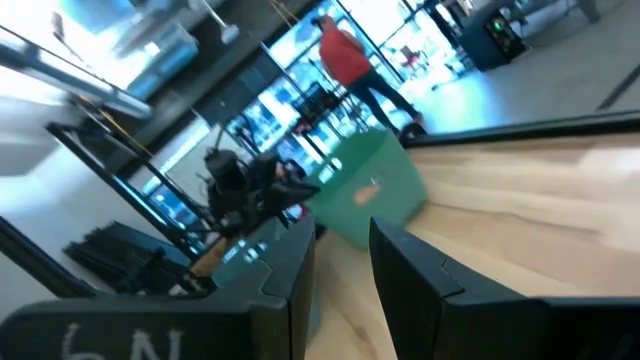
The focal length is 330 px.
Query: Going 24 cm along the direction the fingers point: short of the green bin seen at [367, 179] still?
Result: yes
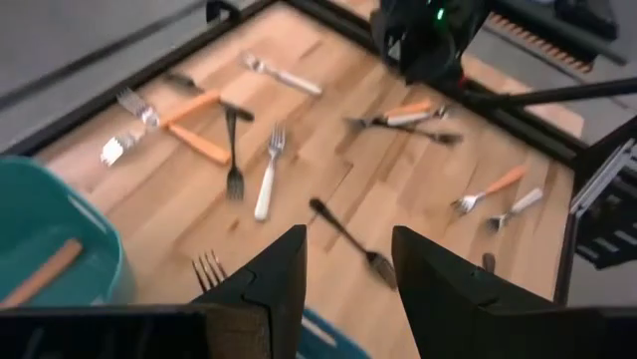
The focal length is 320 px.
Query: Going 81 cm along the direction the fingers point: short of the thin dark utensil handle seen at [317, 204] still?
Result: no
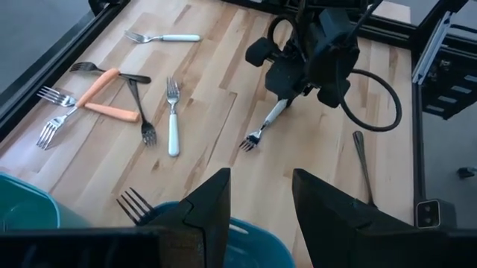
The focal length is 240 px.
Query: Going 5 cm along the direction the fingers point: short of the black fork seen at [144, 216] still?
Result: yes
